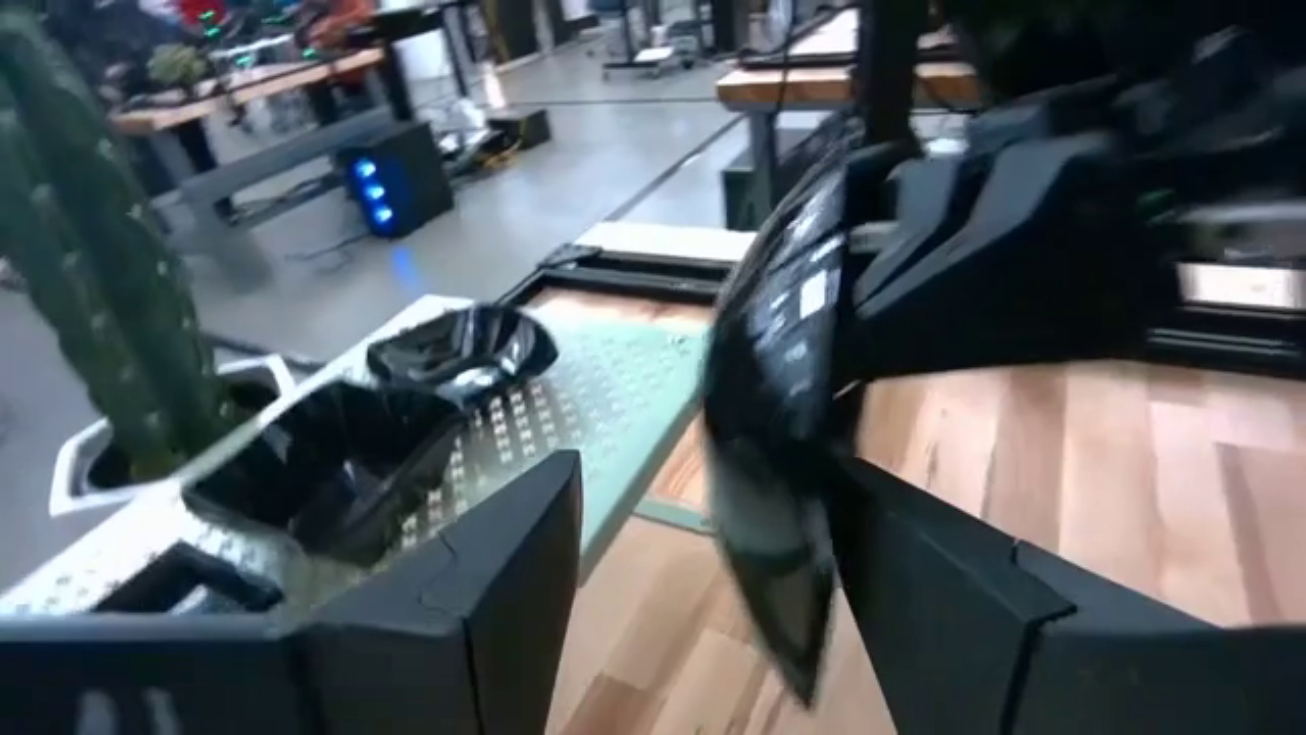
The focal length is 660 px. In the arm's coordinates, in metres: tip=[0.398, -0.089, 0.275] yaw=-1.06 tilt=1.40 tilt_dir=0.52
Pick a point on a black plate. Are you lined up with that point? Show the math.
Black plate: pixel (772, 442)
Going straight down, the gripper lands at: (718, 488)
Gap right in the picture ≈ 0.008 m
Gap up in the picture ≈ -0.004 m
Picture right, in the arm's axes = (cos(yaw), sin(yaw)) = (cos(-1.06), sin(-1.06)) = (0.489, -0.872)
Picture up, in the arm's axes = (-sin(yaw), cos(yaw)) = (0.872, 0.489)
Move = gap right × picture right + gap up × picture up = 0.008 × (0.489, -0.872) + (-0.004) × (0.872, 0.489) = (0.000, -0.009) m
Target = tip + move = (0.398, -0.089) + (0.000, -0.009) = (0.398, -0.098) m
Distance to move = √(0.000² + (-0.009)²) = 0.009 m
Lined up (within 0.02 m)? 0.009 < 0.02, so yes
